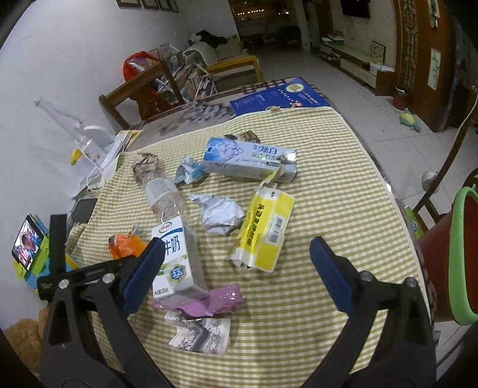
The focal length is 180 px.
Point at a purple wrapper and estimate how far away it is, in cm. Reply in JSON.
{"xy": [207, 301], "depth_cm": 17.6}
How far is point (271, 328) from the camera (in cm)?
17.9
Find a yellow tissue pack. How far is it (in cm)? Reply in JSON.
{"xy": [266, 230], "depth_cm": 23.8}
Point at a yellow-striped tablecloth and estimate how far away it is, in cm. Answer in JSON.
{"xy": [329, 209], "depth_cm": 25.8}
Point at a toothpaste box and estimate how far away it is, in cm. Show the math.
Pixel: (251, 161)
Edge pixels: (204, 153), (296, 168)
Span in the image = sqrt((296 - 204)**2 + (168 - 153)**2) = 93 px
Physical span ~ 14.6 cm
Distance = focal length * physical span / span in the image = 180 * 14.6 / 93 = 28.3 cm
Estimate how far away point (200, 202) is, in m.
0.281
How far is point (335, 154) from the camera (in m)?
0.316
